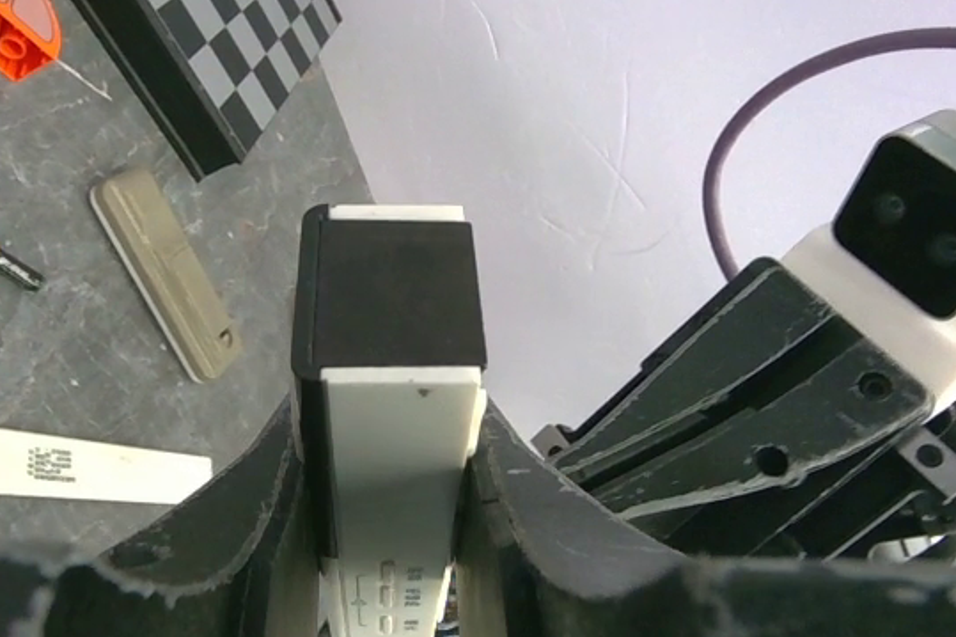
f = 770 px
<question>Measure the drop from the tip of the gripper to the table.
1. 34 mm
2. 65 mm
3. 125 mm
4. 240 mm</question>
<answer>4</answer>
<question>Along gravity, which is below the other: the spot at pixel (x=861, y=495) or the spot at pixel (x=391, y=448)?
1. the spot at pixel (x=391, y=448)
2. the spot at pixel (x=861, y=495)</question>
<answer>1</answer>
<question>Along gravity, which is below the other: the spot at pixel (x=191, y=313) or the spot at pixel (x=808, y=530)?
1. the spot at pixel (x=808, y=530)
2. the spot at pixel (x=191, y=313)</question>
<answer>2</answer>
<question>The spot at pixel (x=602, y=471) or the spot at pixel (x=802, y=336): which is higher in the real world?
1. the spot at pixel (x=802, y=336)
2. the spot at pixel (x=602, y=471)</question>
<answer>1</answer>
